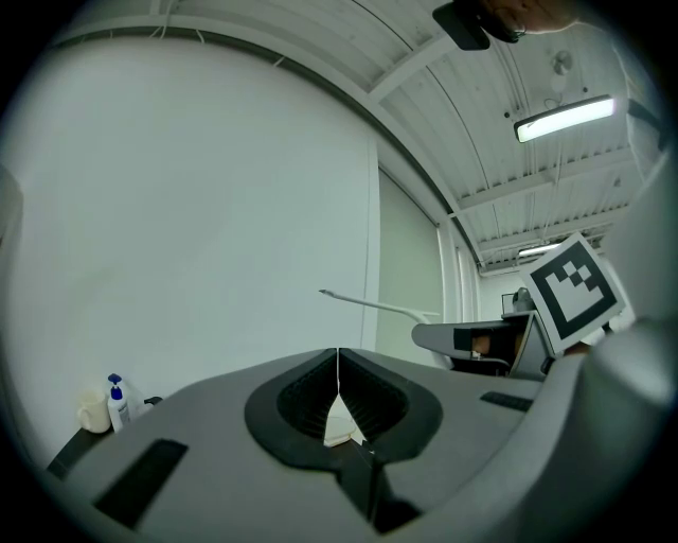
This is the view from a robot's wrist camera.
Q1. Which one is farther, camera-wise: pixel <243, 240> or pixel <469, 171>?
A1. Pixel <469, 171>.

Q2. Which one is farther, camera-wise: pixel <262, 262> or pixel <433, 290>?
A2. Pixel <433, 290>.

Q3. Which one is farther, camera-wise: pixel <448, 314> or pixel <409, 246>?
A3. Pixel <448, 314>.

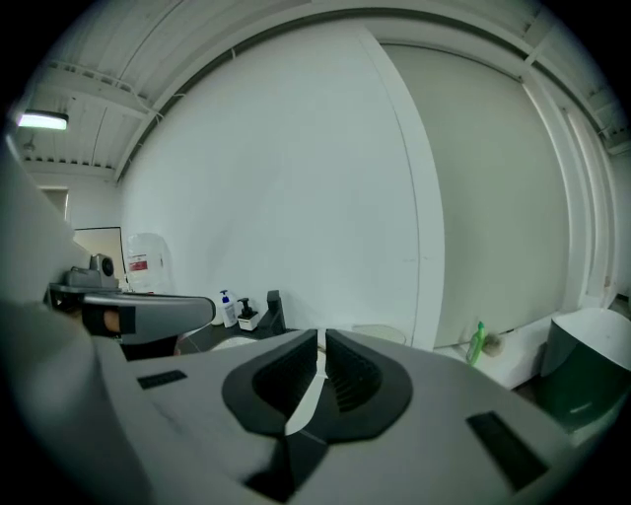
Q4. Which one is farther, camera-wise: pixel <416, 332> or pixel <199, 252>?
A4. Pixel <199, 252>.

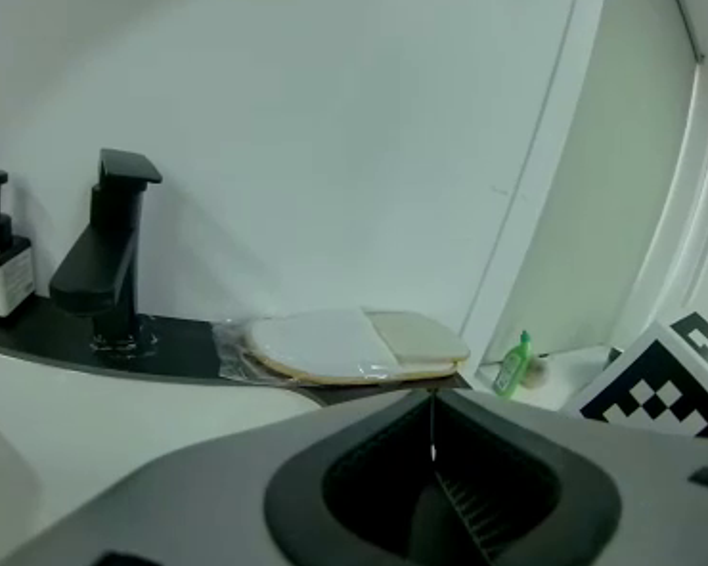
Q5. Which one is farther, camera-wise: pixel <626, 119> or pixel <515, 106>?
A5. Pixel <626, 119>.

